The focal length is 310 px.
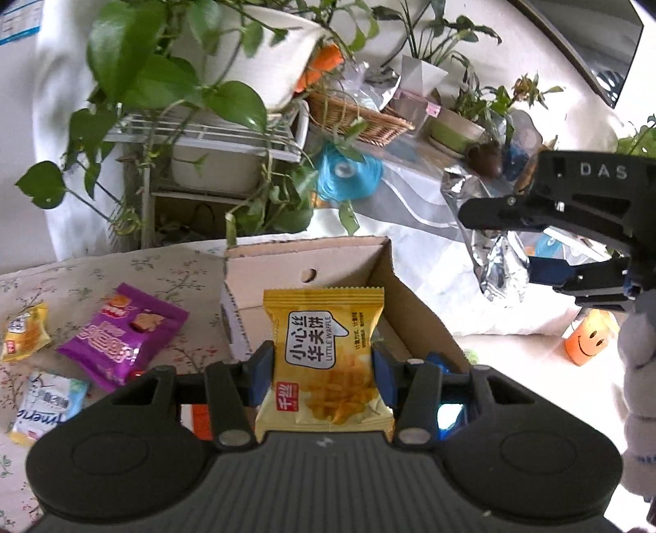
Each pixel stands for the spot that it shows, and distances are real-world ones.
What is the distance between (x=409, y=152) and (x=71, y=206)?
0.57 meters

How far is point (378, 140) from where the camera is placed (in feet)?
1.57

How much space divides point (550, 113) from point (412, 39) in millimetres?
547

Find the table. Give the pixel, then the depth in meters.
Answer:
(74, 283), 0.268 meters

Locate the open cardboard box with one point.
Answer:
(394, 283)

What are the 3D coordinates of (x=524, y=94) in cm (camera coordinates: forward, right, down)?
(56.2, 52.1, -47.0)

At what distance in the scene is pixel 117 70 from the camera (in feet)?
0.47

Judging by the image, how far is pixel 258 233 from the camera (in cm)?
40.7

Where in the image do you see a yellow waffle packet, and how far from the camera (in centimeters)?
(324, 357), 14.0 centimeters

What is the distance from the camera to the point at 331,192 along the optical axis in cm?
44.6

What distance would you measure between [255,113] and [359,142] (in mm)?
269

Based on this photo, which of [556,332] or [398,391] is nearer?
[398,391]

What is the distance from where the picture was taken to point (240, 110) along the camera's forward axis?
23.3 centimetres

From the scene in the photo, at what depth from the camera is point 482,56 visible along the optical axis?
1.840 ft

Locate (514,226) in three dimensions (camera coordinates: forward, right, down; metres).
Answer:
(0.127, 0.093, -0.024)

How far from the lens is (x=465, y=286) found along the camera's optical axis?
0.66 metres

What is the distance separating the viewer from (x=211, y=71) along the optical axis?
0.738 ft

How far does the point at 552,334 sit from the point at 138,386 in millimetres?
1363

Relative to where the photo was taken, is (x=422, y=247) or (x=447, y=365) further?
(x=422, y=247)
